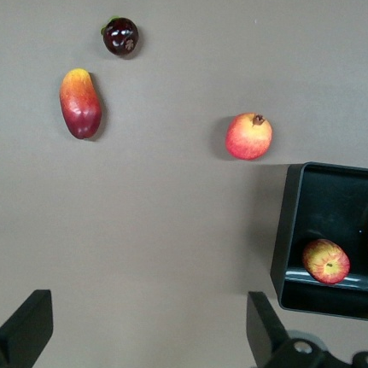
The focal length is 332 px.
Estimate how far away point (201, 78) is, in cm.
59.5
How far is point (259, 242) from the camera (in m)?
0.629
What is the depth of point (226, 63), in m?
0.589
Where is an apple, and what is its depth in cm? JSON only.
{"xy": [325, 260], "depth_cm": 55.4}
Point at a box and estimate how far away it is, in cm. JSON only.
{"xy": [288, 230], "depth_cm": 55.0}
